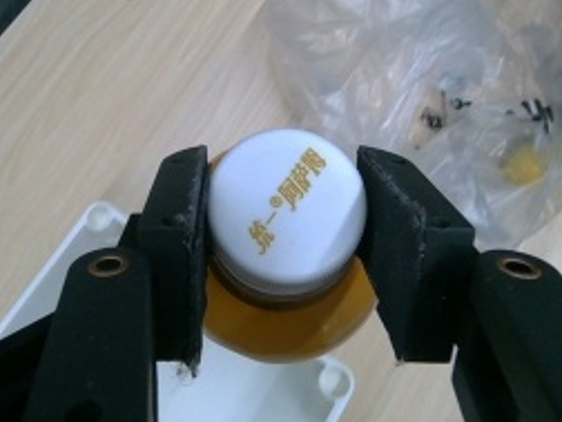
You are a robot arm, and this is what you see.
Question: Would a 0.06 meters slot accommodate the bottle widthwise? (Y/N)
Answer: Y

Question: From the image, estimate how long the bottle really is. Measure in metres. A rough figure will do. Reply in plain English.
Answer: From one end to the other, the bottle is roughly 0.05 meters.

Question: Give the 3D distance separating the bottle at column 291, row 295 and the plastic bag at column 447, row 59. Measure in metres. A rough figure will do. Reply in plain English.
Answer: Going straight from the bottle at column 291, row 295 to the plastic bag at column 447, row 59 covers 0.32 meters.

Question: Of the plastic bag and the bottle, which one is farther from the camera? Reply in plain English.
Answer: In terms of distance to the camera, between the bottle and the plastic bag the larger belongs to the plastic bag.

